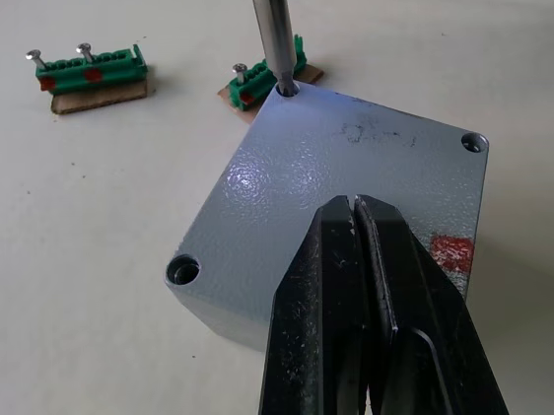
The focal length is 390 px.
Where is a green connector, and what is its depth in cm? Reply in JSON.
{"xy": [116, 67], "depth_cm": 19.0}
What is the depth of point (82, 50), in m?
0.18
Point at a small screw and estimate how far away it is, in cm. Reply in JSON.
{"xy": [240, 69], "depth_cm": 18.0}
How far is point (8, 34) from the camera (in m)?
0.22
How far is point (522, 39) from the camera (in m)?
0.24
